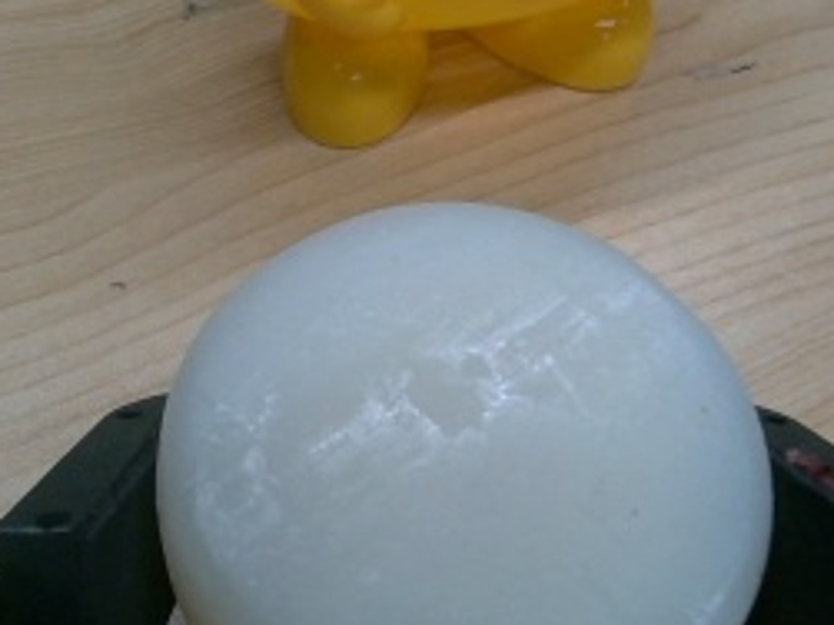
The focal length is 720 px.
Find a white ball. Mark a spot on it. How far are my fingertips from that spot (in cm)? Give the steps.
Where the fingertips would meet: at (430, 447), depth ~ 11.4 cm
White ball: at (463, 473), depth ~ 6.7 cm
Ahead = object depth - fingertip depth = 6.7 - 11.4 = -4.7 cm
Right of the fingertips ~ -0.1 cm
Down from the fingertips ~ -0.1 cm
Distance = sqrt(ahead**2 + right**2 + down**2) = sqrt((-4.7)**2 + (-0.1)**2 + (-0.1)**2) = 4.7 cm
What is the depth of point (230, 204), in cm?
15.1
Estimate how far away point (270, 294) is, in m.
0.077
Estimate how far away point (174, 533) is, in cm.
7.0
